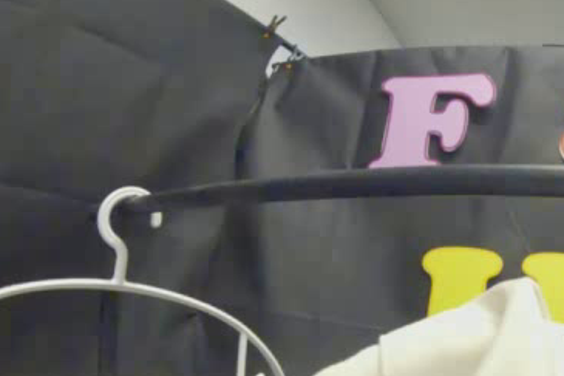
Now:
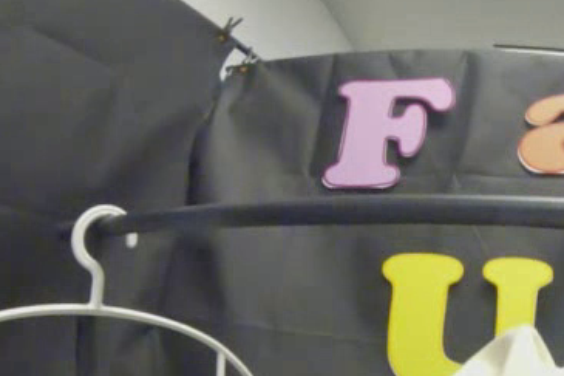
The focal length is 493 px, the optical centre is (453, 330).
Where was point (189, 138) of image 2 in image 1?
[235, 133]
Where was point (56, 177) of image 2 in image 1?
[103, 166]
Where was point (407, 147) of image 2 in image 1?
[448, 142]
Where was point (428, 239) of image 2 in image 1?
[469, 232]
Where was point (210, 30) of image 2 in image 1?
[255, 27]
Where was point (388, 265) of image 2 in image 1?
[428, 258]
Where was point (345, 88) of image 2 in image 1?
[387, 84]
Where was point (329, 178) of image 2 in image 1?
[373, 173]
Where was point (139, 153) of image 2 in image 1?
[186, 147]
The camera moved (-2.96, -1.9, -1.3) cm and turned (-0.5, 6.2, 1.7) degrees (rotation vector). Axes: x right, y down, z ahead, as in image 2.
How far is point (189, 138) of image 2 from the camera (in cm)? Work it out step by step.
In image 1: (235, 133)
Lens distortion: too large to triangulate
Depth ≈ 106.2 cm
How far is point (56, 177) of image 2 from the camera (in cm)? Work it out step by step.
In image 1: (103, 166)
Lens distortion: too large to triangulate
Depth ≈ 70.0 cm
